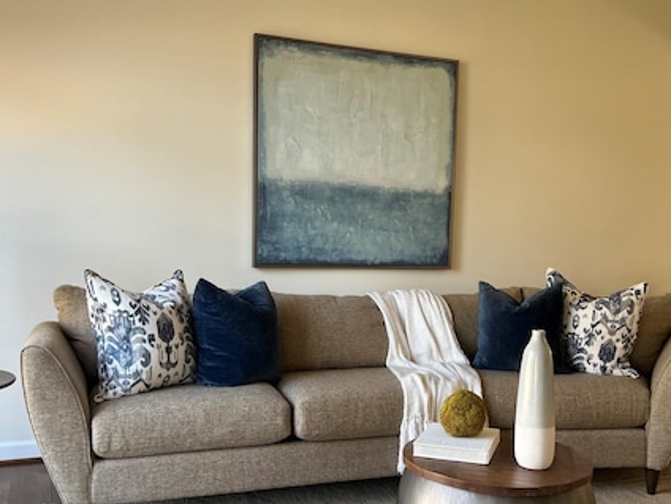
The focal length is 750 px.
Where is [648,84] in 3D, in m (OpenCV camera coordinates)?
(1.97, -1.05, 4.67)

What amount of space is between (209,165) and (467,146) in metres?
1.47

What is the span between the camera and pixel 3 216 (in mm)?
3473

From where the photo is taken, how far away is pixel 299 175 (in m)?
3.90

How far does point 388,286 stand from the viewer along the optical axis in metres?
4.13

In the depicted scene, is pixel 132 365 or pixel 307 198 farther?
pixel 307 198

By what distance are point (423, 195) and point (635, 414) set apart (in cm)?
163

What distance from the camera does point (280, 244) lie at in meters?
3.88

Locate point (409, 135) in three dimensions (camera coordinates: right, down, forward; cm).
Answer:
(40, -63, 409)

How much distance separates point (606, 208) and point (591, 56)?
93 cm

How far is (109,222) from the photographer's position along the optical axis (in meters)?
3.62

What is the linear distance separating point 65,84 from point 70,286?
0.97 m

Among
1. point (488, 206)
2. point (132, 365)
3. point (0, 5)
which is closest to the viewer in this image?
point (132, 365)

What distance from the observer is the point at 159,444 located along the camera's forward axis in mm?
2685

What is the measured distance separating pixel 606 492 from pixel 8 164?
119 inches

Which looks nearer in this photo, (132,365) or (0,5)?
(132,365)

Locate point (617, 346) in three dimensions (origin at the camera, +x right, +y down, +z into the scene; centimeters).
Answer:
(129, 43, 332)

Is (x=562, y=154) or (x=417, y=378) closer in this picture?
(x=417, y=378)

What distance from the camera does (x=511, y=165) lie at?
436 centimetres

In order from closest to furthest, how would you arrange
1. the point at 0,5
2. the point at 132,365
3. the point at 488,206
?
the point at 132,365 < the point at 0,5 < the point at 488,206

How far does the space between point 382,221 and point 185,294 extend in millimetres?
1286

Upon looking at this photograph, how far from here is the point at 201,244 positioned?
3.78 m

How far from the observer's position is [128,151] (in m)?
3.65
